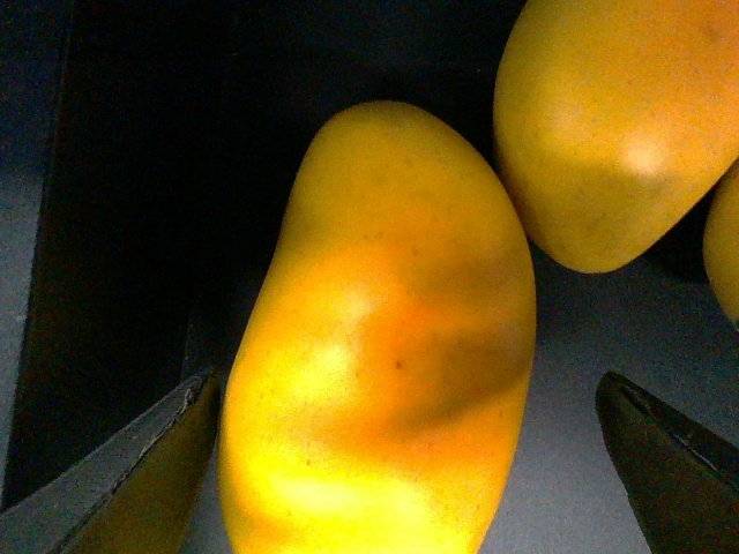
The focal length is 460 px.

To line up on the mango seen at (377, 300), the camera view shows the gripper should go up.
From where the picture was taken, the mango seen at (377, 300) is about 0.077 m away.
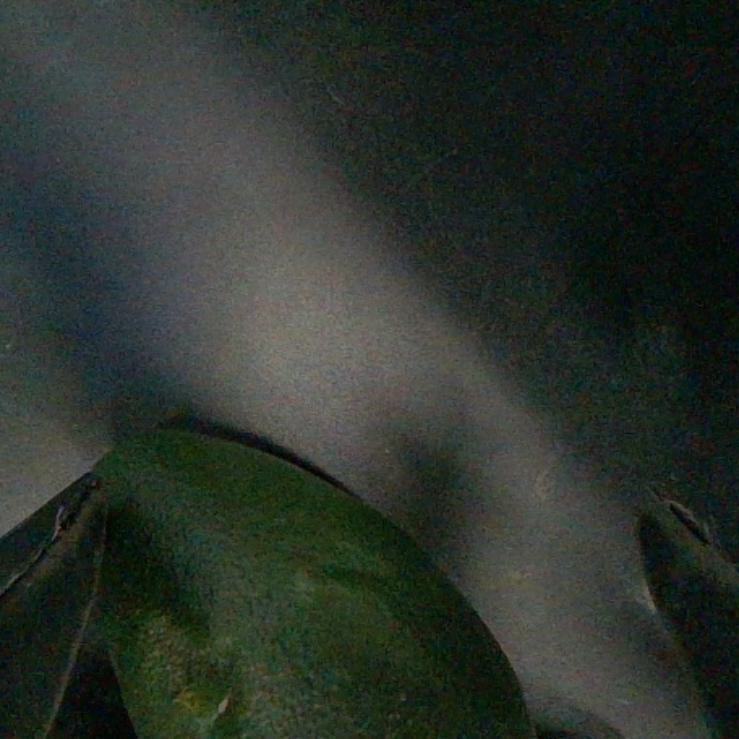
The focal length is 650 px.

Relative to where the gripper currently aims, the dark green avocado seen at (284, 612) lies 0.012 m to the left and 0.002 m down.
